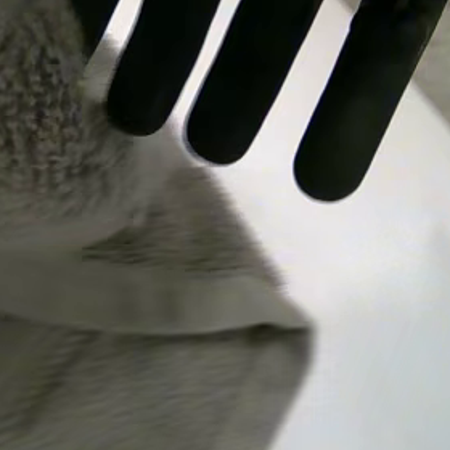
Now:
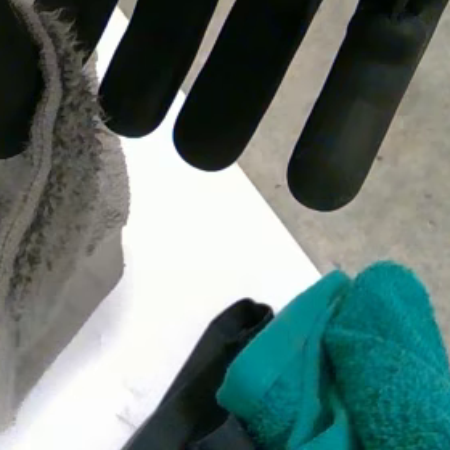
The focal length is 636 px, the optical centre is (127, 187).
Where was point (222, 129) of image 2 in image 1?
moved
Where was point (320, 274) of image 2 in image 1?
out of view
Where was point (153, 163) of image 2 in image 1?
[408, 195]
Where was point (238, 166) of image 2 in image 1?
out of view
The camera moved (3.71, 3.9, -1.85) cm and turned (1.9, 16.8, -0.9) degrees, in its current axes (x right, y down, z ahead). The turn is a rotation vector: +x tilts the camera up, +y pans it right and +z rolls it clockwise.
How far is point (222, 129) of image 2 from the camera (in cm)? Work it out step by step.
Match in image 1: it moved, so can't triangulate
Depth ≈ 13.5 cm
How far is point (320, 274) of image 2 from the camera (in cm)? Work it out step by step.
Match in image 1: out of view, so can't triangulate
Depth ≈ 62.2 cm
